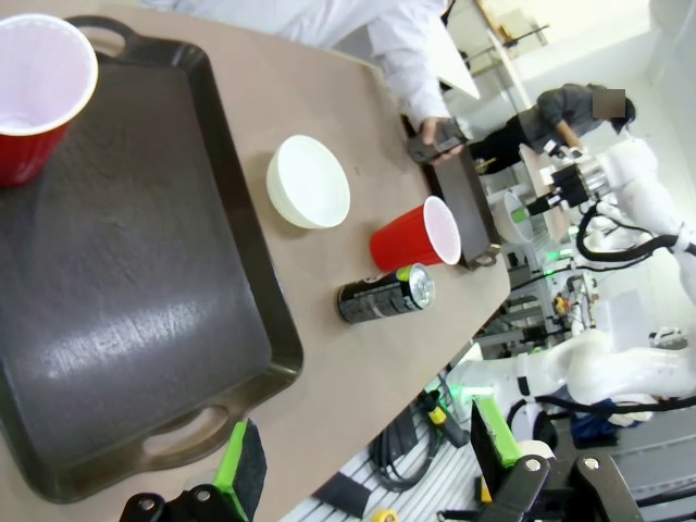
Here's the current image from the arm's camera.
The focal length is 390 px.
Need depth of pixel (169, 396) from the camera.

I'd say 12.1 inches.

Depth ordering question: pixel (27, 337) in front of pixel (106, 301) relative to the camera? True or false?

true

Quick one: pixel (211, 252) or pixel (280, 49), which is farther out from the camera?

Pixel (280, 49) is further away.

